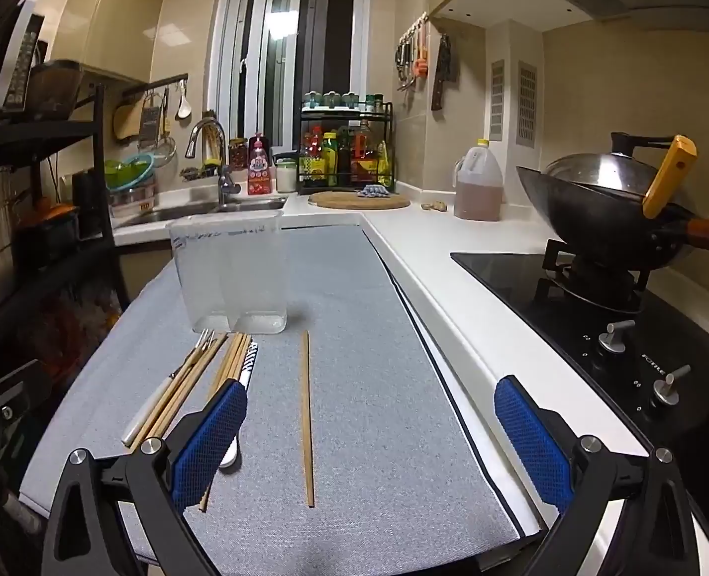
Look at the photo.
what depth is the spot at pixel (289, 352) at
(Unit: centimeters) 36.3 centimeters
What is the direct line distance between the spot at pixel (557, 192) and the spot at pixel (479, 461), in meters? 0.329 meters
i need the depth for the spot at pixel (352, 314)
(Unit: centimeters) 43.9 centimeters
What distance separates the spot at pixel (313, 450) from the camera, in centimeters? 23.1 centimeters
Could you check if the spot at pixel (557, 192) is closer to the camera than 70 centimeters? Yes
